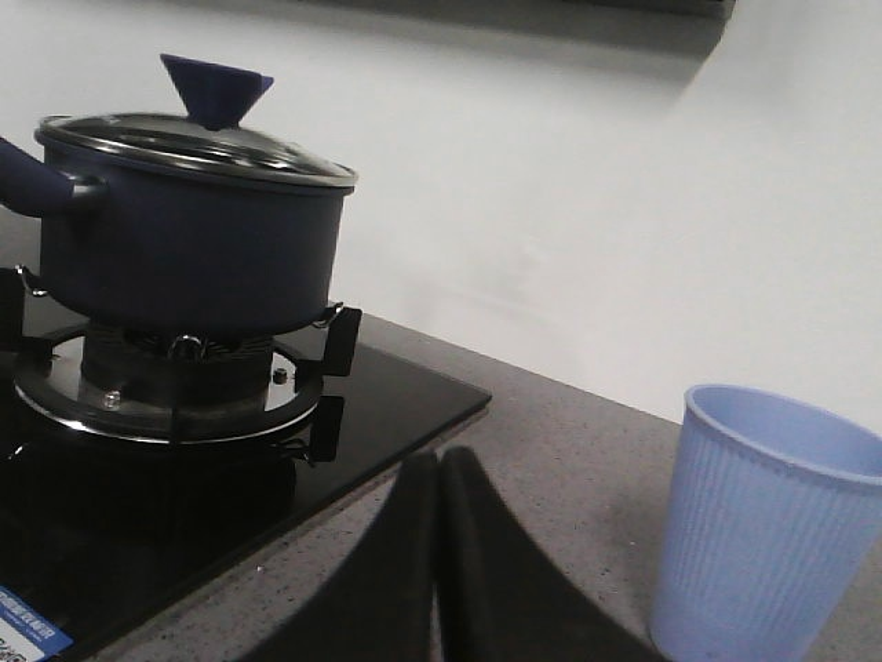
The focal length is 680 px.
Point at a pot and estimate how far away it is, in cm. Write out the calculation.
Position in the image: (195, 224)
Opposite edges: (145, 330), (197, 61)
Apparent size = sqrt((197 - 145)^2 + (330 - 61)^2) = 274 px
Real size ≈ 14.3 cm
Distance from the camera = focal length * real size / apparent size = 680 * 14.3 / 274 = 35.5 cm
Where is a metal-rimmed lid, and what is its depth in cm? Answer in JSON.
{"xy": [172, 141], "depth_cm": 34.1}
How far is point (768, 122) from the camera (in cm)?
49.5
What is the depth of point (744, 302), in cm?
51.9
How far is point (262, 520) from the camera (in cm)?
31.1
